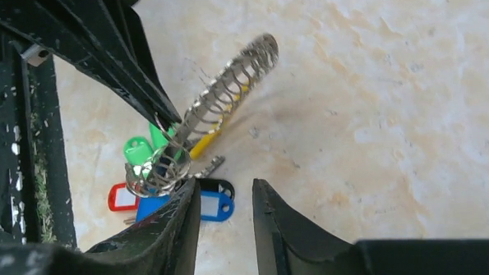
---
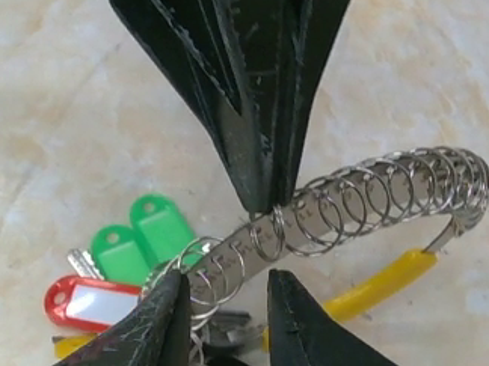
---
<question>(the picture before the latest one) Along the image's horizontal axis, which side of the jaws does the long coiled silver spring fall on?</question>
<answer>left</answer>
